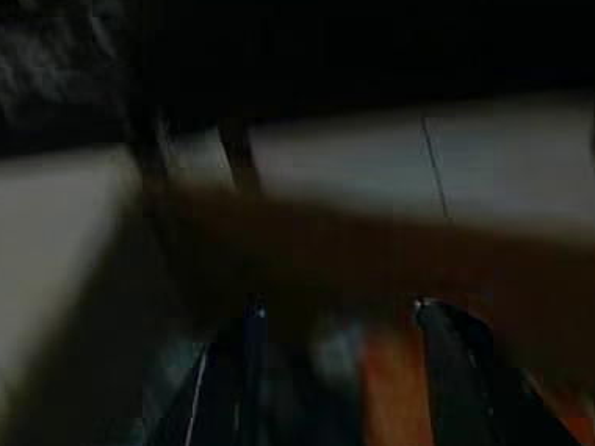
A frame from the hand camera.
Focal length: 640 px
delta depth the spot at (185, 235) vs the spot at (274, 402)? Answer in centimeters.
6.4 centimeters
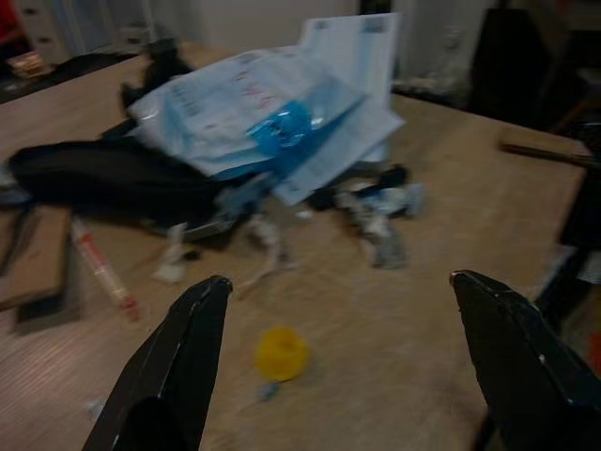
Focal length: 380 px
delta depth the spot at (201, 274) vs the spot at (505, 396)? Answer in centimeters.
21.1 centimeters
